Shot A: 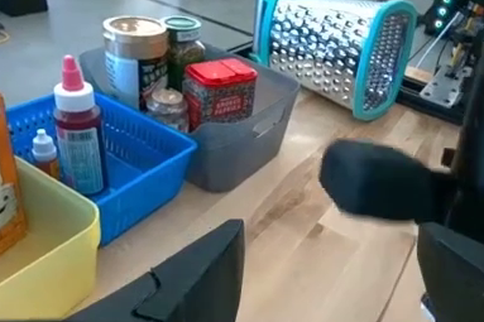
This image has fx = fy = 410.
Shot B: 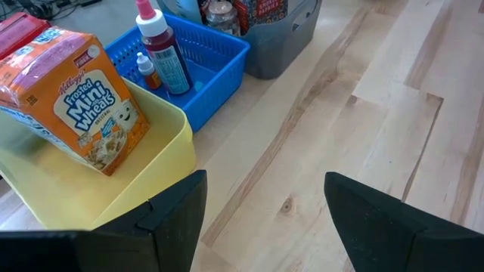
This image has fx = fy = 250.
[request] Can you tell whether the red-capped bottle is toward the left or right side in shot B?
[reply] left
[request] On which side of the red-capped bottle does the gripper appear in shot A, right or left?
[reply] right
